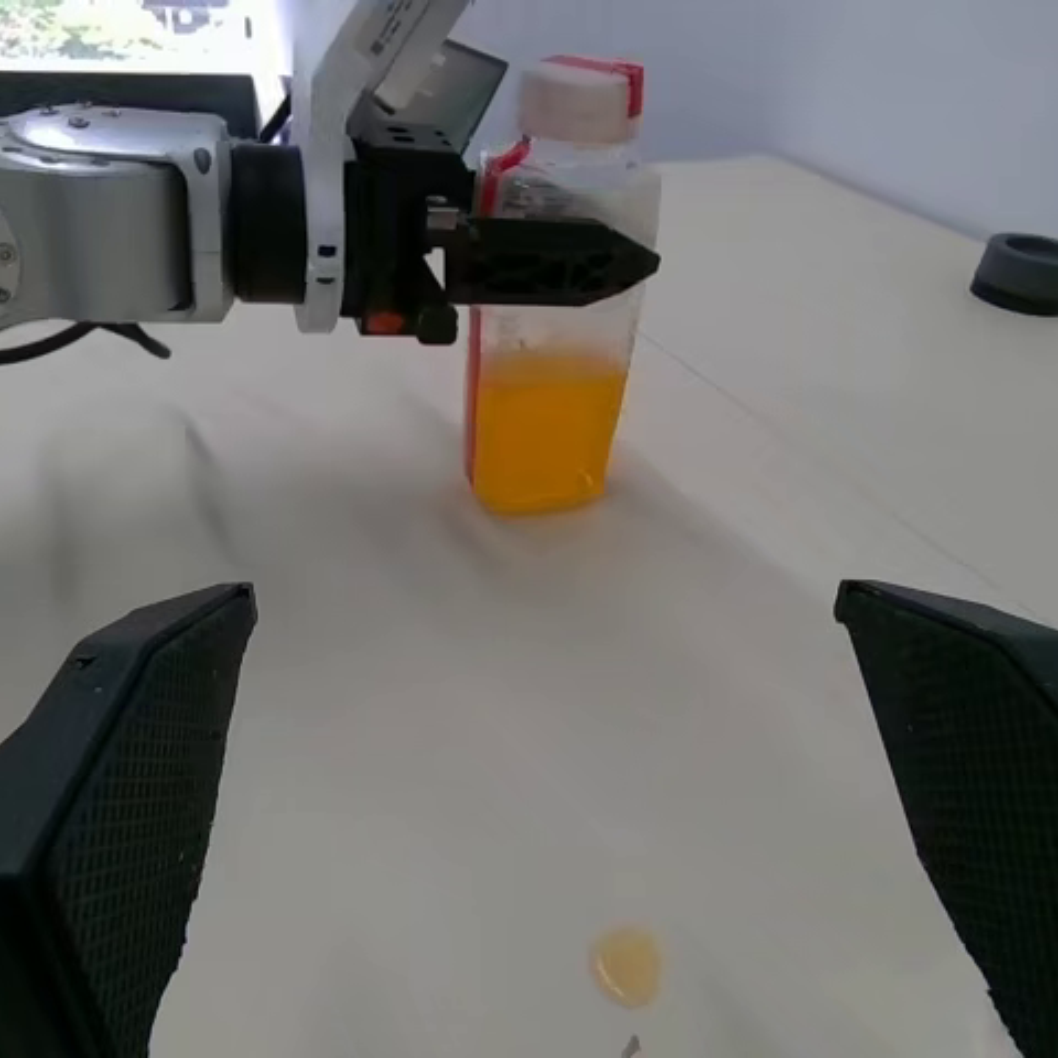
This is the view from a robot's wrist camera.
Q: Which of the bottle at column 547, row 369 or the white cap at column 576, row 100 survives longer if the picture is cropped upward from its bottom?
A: the white cap
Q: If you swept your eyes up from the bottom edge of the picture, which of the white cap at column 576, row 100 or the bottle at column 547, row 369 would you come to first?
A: the bottle
